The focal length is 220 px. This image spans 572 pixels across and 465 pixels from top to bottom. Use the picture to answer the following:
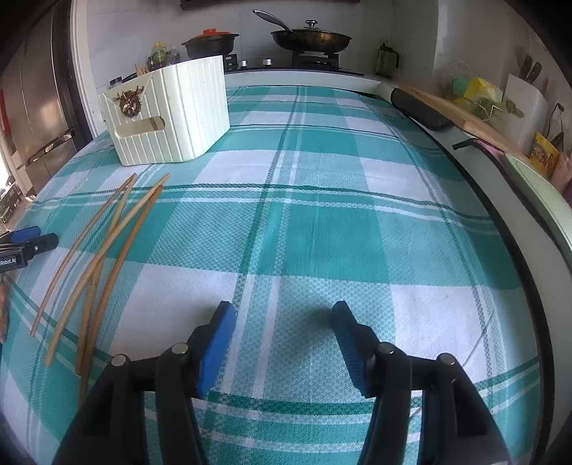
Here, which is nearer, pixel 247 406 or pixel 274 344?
pixel 247 406

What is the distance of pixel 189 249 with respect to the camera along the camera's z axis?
15.3 centimetres

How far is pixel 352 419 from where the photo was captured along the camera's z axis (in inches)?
3.25

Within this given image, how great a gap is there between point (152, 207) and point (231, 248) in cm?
10.4

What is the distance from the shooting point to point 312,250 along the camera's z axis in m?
0.151

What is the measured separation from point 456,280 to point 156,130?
339mm

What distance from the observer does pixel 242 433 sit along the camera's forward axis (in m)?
0.079

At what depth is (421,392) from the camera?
86 mm

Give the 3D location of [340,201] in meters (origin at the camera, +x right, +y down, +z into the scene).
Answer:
(0.051, -0.040, 0.185)

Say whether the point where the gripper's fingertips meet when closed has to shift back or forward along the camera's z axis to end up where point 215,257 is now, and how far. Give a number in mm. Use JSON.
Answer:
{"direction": "forward", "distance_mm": 19}

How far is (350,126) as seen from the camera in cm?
30.9

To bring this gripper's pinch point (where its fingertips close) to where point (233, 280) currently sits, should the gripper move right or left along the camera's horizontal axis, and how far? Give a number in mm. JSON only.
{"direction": "left", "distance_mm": 32}

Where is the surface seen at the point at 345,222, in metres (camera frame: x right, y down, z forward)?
(0.050, -0.019, 0.168)

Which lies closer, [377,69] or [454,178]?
[454,178]

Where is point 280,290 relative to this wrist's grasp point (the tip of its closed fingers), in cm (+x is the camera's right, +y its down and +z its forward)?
(-0.2, -1.0, 0.3)

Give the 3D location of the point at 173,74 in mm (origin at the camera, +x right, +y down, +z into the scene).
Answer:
(-112, -178, 152)

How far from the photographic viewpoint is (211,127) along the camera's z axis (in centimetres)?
24.8

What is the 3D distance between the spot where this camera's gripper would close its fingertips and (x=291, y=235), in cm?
5.5

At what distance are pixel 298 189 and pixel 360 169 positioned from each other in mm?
83

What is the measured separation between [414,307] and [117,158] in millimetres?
447

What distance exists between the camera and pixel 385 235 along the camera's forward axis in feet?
0.522

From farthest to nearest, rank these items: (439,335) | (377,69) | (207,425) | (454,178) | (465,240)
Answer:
1. (377,69)
2. (454,178)
3. (465,240)
4. (439,335)
5. (207,425)

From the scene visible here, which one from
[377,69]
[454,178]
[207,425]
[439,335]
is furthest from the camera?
[377,69]

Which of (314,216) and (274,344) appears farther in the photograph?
(314,216)

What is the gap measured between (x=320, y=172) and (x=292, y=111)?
0.754 feet

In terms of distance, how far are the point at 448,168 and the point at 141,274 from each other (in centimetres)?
39.5

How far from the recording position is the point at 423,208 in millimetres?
182
